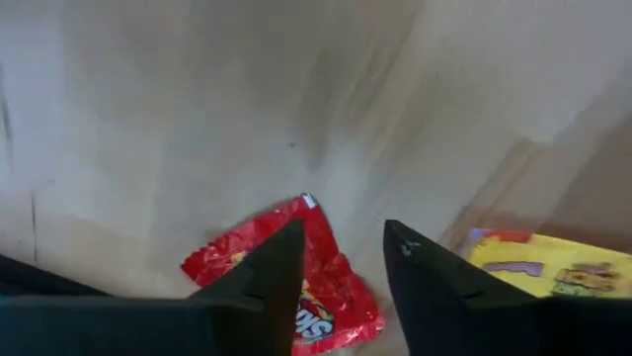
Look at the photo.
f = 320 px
Question: Up or down in my own frame, to aim at the red packet at (x=332, y=278)?
Answer: Down.

Question: Does the yellow packet at (x=548, y=267) lie closer than 5 inches to the tips of the claw? (yes/no)
Answer: Yes.

Question: gripper pushed 2 inches where it points... still short of the red packet at (x=332, y=278)? (yes/no)
Answer: No.

